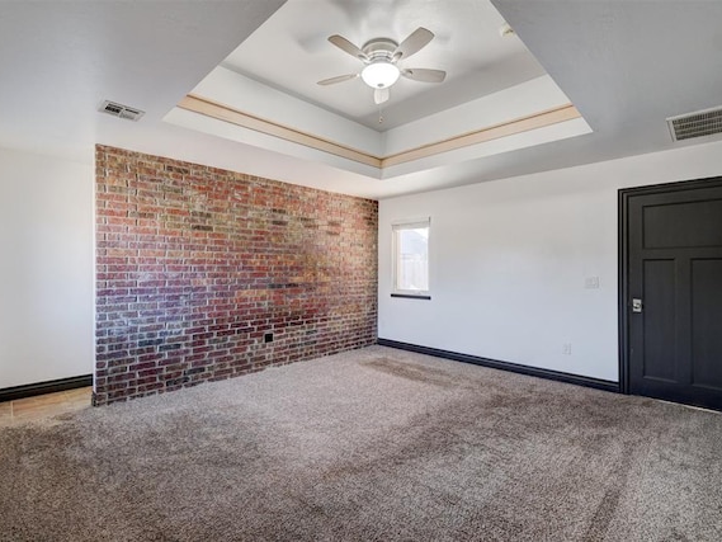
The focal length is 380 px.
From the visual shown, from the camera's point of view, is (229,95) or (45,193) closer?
(229,95)

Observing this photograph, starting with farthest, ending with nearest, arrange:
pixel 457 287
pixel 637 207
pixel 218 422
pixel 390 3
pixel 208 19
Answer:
pixel 457 287, pixel 637 207, pixel 218 422, pixel 390 3, pixel 208 19

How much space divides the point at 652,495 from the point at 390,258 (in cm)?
433

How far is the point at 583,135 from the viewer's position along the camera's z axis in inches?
126

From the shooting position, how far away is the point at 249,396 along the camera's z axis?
370cm

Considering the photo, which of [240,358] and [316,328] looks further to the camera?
[316,328]

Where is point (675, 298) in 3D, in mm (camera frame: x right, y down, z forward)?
(2990, 267, 3588)

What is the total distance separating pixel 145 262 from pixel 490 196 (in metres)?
4.06

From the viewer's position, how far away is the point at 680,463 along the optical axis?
2.40 m

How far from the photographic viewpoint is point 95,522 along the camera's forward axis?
183 centimetres

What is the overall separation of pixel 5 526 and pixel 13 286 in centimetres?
277

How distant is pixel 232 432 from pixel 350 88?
313cm

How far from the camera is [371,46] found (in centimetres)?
270

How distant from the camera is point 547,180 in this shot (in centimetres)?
434

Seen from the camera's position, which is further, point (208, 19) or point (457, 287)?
point (457, 287)

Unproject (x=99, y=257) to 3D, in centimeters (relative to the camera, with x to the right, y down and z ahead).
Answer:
(-240, -13, 344)

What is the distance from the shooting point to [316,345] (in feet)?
17.2

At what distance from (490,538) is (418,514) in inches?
13.7

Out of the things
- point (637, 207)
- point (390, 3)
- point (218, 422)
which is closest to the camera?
point (390, 3)

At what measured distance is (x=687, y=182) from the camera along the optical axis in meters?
3.52

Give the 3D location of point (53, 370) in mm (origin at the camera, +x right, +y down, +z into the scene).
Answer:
(-3212, 1036, 3912)

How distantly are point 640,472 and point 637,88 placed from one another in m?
2.42

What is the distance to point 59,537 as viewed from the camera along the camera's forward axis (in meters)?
1.72
